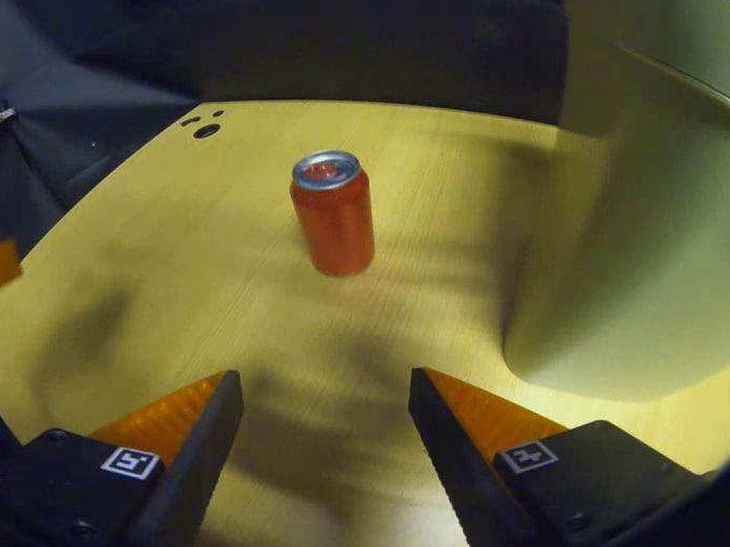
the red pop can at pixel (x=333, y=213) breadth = 6.0 centimetres
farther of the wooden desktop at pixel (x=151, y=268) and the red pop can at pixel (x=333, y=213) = The wooden desktop
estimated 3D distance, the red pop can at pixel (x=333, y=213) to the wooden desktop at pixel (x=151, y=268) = 24.9 centimetres
